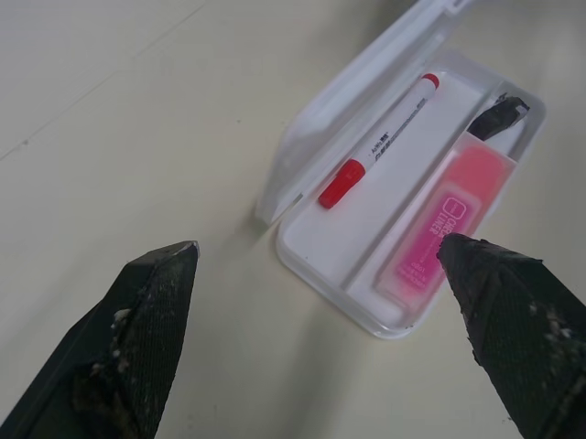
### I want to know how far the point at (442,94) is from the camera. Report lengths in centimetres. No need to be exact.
about 25 centimetres

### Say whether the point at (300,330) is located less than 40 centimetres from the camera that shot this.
yep

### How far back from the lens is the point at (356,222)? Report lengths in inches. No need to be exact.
about 8 inches

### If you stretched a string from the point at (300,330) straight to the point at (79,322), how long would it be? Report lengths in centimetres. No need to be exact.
about 12 centimetres

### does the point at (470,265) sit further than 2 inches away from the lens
yep

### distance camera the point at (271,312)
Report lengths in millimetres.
about 178 millimetres

